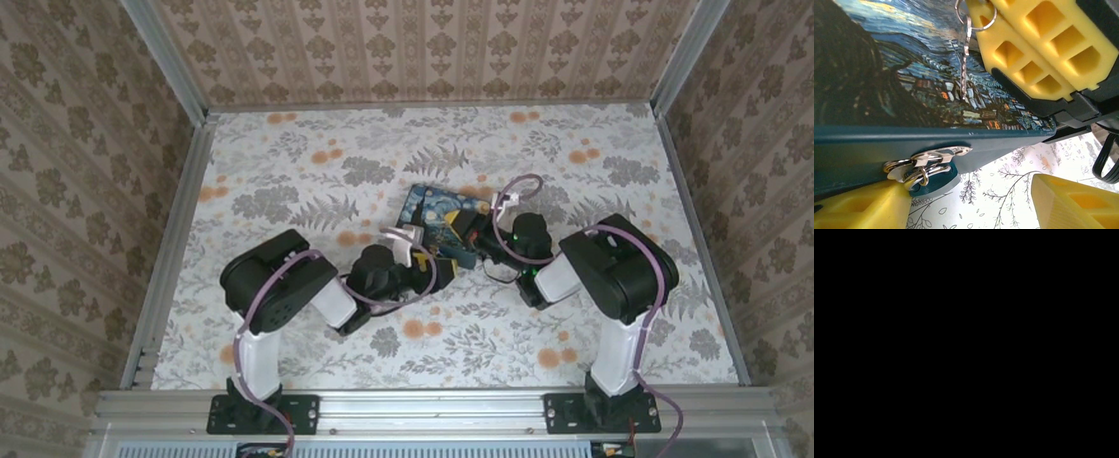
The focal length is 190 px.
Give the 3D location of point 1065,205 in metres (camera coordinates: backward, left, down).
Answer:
(-0.063, -0.033, 0.031)

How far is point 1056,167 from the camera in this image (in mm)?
262

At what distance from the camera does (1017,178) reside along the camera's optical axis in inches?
7.40

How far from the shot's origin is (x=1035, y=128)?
0.304 ft

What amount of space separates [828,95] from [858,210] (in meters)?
0.055

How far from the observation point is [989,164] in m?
0.172

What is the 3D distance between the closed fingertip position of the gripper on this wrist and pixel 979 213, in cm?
5.8

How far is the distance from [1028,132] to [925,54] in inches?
2.20

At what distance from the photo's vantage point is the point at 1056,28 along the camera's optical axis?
0.211ft

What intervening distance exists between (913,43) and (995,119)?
41 mm

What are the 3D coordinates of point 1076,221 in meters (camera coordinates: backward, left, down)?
(-0.057, -0.033, 0.033)

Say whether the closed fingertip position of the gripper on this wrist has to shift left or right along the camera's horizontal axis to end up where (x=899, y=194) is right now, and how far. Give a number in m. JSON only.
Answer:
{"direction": "left", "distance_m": 0.031}

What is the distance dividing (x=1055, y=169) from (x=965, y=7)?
9.78 inches

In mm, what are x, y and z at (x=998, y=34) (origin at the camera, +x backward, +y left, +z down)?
(-74, -12, -32)

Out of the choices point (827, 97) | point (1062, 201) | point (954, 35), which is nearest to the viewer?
point (827, 97)

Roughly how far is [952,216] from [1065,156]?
0.252 m

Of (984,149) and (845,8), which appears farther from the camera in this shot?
(984,149)

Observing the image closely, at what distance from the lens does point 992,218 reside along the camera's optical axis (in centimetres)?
14.2

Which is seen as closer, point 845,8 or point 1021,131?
point 845,8

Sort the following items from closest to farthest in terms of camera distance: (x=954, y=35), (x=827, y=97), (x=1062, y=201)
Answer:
1. (x=827, y=97)
2. (x=1062, y=201)
3. (x=954, y=35)

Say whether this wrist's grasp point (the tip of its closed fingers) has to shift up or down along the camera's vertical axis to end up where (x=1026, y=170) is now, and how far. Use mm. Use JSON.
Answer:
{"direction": "down", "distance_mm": 28}

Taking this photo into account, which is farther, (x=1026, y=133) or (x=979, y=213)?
(x=979, y=213)

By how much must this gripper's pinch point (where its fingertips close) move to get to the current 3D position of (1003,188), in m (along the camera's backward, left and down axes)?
(-0.073, -0.030, 0.032)

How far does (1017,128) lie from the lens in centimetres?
8.2

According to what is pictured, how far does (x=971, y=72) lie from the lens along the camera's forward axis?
0.079 m

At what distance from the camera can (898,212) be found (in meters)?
0.078

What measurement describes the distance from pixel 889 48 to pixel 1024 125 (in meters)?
0.064
